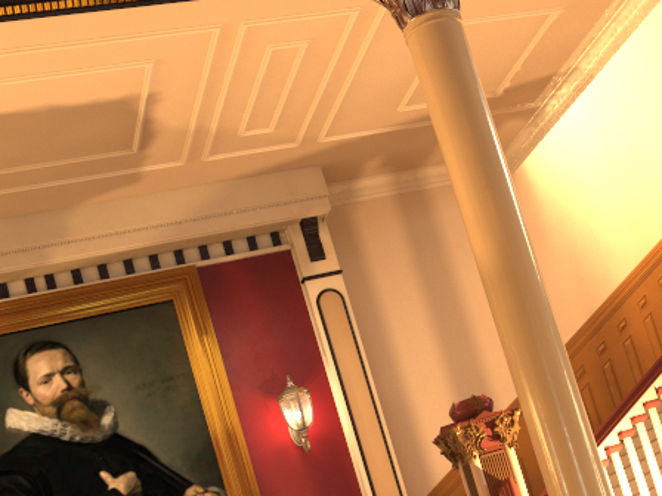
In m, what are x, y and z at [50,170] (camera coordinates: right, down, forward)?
(-2.21, -0.59, 10.90)

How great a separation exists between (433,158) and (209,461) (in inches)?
149

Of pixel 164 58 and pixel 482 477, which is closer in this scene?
pixel 482 477

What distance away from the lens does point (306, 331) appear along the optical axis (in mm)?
12200

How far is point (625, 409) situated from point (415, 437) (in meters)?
3.91

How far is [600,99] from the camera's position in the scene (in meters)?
14.1

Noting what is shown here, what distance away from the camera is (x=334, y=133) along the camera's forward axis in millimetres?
11746

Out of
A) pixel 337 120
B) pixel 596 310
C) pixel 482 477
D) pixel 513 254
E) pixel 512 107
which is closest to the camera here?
pixel 513 254

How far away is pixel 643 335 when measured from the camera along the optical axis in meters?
13.2

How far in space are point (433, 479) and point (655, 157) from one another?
14.7 ft

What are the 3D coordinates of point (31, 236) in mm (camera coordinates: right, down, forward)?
(-2517, -62, 11573)

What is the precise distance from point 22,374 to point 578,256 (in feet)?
18.4

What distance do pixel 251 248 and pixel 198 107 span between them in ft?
7.48

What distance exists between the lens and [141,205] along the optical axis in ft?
39.0

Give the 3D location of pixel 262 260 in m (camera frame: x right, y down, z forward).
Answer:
(-0.62, 0.13, 12.36)

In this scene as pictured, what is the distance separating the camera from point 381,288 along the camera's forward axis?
1277 centimetres

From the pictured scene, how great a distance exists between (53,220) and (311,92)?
8.49 ft

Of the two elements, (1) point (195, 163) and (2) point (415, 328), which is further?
(2) point (415, 328)

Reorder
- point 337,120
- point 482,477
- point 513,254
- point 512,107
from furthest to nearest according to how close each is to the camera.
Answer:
point 512,107
point 337,120
point 482,477
point 513,254

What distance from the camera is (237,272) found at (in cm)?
1227

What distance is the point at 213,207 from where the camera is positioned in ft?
39.4

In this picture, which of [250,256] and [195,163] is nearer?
[195,163]

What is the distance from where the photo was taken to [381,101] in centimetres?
1134
